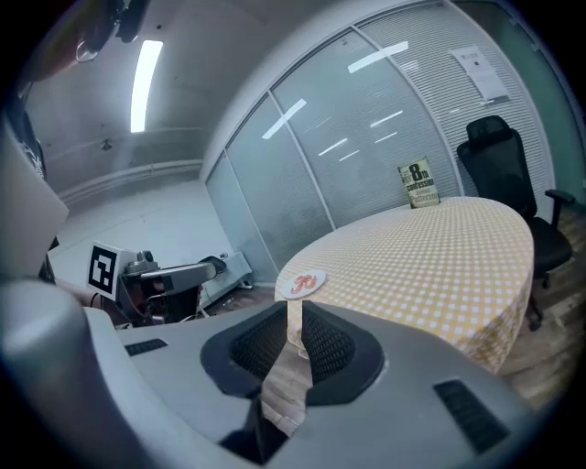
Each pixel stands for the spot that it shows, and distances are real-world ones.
Going straight from the point at (168, 184) to the point at (216, 284) covers 2.13 metres.
The point at (179, 190) appears at a camera distance of 2.20 metres.
The point at (216, 284) appears at a camera distance of 2.01 metres.
Relative to the camera, the point at (385, 164) sits at a depth of 0.86 metres.
As the crow flies, the point at (304, 257) to the point at (187, 250) is 2.43 metres.
From where the picture was taken, the point at (191, 191) is about 2.34 metres away.
The point at (187, 250) has a depth from the camera of 2.12 metres.
Comparing the point at (304, 257) and the point at (168, 184), the more distant object is the point at (168, 184).
